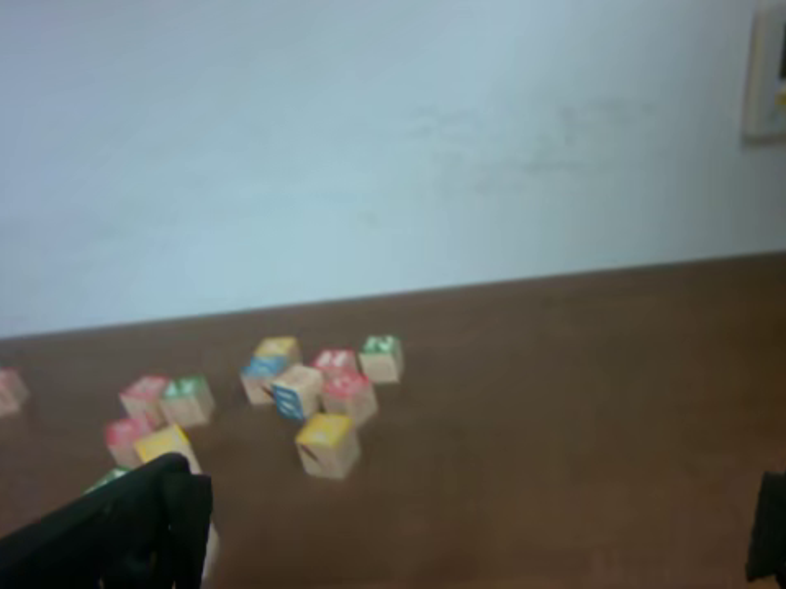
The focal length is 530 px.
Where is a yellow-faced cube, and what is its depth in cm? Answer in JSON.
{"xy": [326, 440], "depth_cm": 36.4}
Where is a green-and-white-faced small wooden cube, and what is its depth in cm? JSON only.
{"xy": [382, 350], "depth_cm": 46.8}
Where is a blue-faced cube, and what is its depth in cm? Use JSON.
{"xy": [298, 385], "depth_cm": 43.2}
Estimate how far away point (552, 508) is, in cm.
32.8
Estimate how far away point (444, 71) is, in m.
0.554
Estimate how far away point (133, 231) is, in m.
0.615
